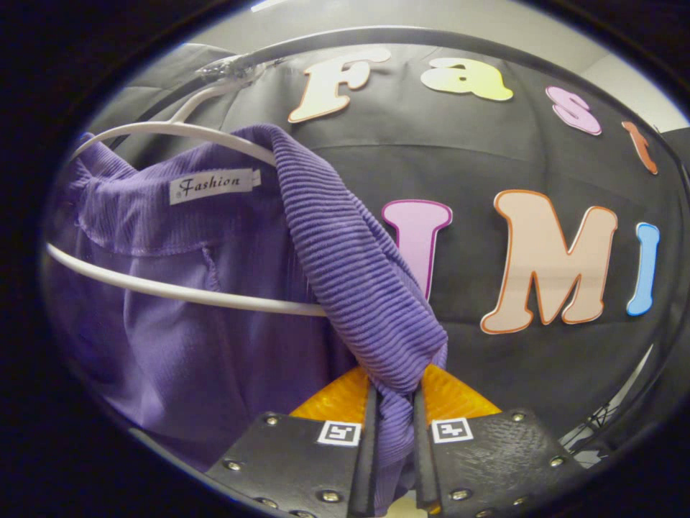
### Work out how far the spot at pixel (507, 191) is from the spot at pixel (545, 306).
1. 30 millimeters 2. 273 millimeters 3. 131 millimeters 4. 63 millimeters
2. 273 millimeters

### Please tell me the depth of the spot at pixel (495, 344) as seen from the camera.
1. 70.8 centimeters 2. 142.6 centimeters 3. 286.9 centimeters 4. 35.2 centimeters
4. 35.2 centimeters

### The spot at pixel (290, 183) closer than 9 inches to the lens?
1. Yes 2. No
1. Yes

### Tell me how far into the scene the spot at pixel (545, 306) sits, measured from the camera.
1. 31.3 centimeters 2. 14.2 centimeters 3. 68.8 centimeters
1. 31.3 centimeters

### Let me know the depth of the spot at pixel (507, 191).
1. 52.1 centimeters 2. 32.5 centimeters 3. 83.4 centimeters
2. 32.5 centimeters

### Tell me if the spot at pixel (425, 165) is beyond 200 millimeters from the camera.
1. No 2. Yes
2. Yes

